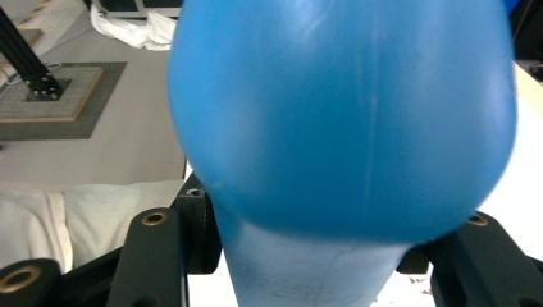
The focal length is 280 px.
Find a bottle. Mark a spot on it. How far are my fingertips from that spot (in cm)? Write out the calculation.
Where the fingertips would meet: at (292, 169), depth ≈ 11.2 cm
Bottle: at (340, 115), depth ≈ 4.4 cm
Forward = object depth − fingertip depth = 4.4 − 11.2 = -6.8 cm
Right of the fingertips ≈ 0.2 cm
Down from the fingertips ≈ -1.2 cm
Straight-line distance = √(forward² + right² + down²) = √((-6.8)² + 0.2² + (-1.2)²) = 6.9 cm
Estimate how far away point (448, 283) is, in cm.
6.4
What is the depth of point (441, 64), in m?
0.043
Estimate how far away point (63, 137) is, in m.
1.301
